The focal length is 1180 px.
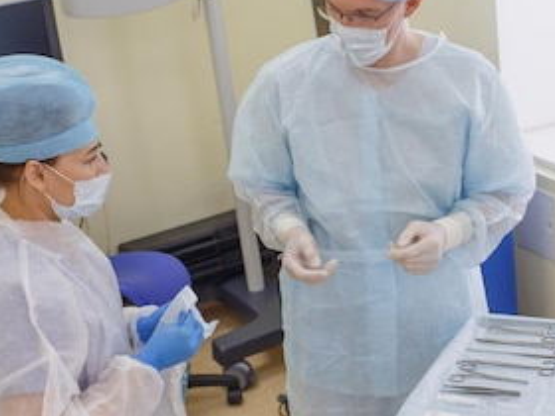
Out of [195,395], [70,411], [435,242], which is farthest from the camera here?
[195,395]

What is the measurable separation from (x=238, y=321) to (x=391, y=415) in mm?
1680

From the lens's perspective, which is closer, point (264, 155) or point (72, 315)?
point (72, 315)

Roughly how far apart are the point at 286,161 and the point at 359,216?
0.17 metres

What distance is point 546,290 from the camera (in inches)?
117

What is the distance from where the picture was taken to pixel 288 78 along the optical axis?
80.9 inches

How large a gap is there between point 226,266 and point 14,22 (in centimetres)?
105

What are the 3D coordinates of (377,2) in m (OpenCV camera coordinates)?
(0.17, -0.34, 1.94)

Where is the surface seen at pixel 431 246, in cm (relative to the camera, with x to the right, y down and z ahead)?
(25, 6, 191)

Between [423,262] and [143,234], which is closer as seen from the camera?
[423,262]

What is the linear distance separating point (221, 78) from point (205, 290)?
77cm

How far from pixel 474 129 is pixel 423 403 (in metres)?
0.50

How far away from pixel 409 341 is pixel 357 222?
0.24m

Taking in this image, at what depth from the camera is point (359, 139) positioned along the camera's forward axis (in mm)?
2021

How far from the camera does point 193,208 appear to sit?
3969 mm

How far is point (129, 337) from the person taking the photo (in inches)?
74.6

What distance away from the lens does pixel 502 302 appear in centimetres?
293

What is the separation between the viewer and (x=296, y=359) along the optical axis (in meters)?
2.18

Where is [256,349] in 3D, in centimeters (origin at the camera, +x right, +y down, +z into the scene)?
(-6, 41, 343)

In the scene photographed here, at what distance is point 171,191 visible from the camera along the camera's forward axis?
391cm

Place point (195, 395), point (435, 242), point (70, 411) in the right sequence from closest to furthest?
1. point (70, 411)
2. point (435, 242)
3. point (195, 395)

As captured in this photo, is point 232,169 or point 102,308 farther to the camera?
point 232,169

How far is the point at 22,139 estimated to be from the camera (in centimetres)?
165
